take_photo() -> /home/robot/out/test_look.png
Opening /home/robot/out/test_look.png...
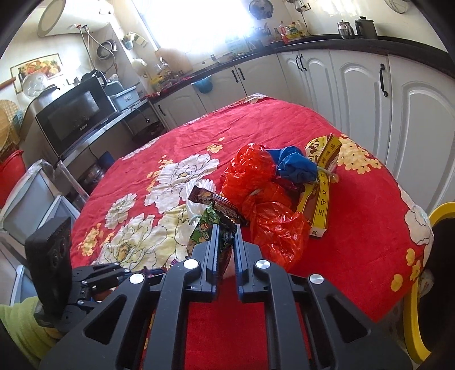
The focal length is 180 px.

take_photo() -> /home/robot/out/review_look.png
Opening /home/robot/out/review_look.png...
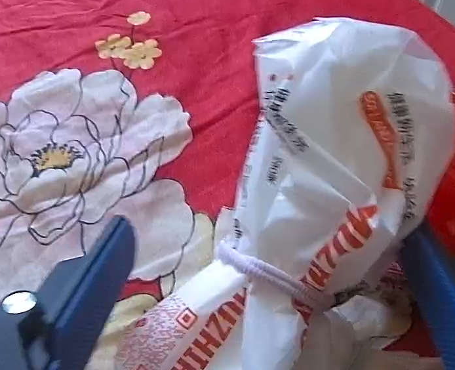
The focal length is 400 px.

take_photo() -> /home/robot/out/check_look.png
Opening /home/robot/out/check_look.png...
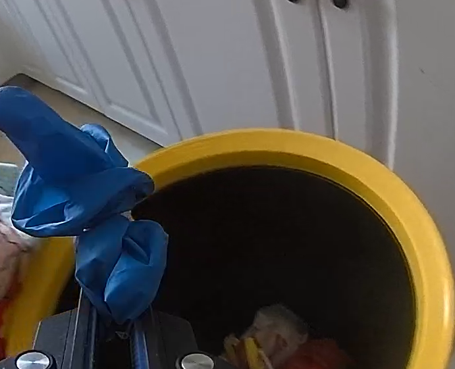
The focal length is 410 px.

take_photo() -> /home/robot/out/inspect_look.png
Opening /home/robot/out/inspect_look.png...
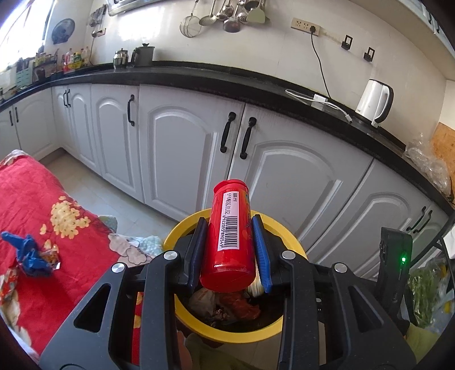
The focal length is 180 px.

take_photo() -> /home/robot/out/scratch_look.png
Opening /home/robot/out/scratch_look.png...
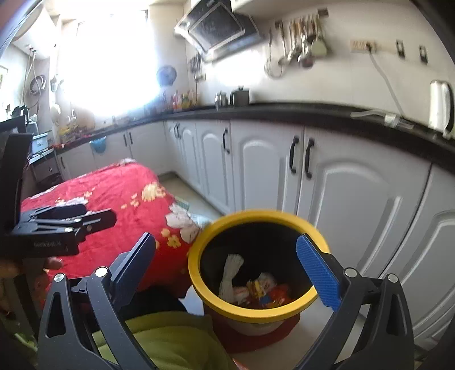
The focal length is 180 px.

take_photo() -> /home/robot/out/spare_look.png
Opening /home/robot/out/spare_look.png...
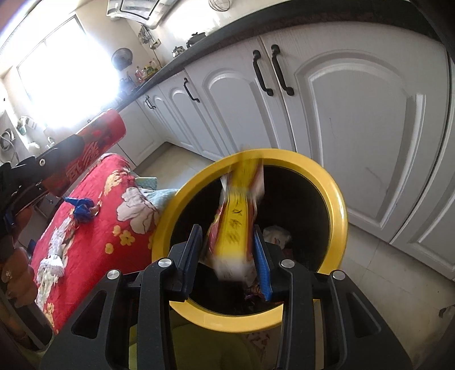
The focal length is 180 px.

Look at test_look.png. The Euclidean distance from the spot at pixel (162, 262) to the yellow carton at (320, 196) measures 215mm.
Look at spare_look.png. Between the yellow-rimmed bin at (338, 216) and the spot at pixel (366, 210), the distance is 386mm.
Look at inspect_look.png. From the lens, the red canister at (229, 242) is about 93mm away.
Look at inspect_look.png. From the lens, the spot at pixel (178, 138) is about 561mm away.
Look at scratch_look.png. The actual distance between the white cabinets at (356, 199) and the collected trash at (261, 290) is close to 356mm.
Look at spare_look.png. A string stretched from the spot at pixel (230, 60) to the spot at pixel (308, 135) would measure 295mm.
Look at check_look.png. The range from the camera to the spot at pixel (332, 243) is 315mm.
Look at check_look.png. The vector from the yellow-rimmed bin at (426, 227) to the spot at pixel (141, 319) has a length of 186mm.
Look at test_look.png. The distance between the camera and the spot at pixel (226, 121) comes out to 499mm.
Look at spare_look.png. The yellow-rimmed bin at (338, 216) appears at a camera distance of 156mm.
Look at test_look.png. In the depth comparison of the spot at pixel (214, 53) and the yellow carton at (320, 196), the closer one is the yellow carton at (320, 196).
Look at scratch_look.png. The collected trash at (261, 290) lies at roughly 394mm from the camera.
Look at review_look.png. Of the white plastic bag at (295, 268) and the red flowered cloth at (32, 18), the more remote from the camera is the red flowered cloth.
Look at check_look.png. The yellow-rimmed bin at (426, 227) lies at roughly 217mm from the camera.
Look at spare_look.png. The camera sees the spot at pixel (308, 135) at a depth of 404mm.
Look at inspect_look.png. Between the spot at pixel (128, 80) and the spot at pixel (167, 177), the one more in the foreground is the spot at pixel (128, 80).
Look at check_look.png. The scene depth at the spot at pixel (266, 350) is 379mm.
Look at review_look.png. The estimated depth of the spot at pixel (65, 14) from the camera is 279mm.
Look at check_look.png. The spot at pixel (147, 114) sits 952mm from the camera.
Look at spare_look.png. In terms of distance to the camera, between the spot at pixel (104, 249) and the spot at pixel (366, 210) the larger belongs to the spot at pixel (366, 210).
